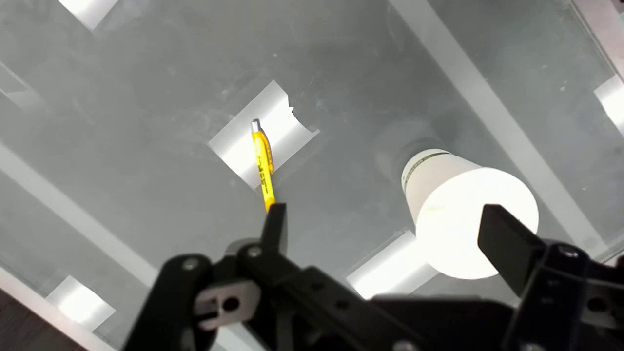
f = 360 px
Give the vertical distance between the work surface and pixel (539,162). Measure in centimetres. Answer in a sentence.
Relative to the work surface, the height of pixel (539,162) is 0.0 cm.

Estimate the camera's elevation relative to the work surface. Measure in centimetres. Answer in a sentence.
The camera is 34.6 cm above the work surface.

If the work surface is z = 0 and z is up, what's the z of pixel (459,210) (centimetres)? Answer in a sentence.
Measured up from the work surface, pixel (459,210) is at 11.0 cm.

